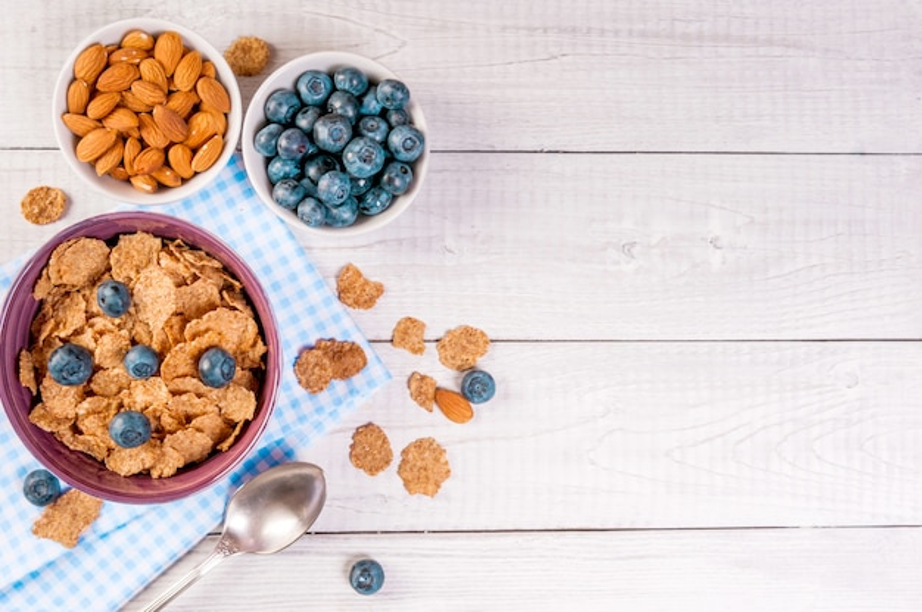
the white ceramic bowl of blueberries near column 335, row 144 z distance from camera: 67.4 cm.
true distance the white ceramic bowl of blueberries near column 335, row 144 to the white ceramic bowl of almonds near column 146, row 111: 9.9 cm.
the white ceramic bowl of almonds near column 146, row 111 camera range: 69.0 cm.
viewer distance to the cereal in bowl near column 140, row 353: 64.7 cm.
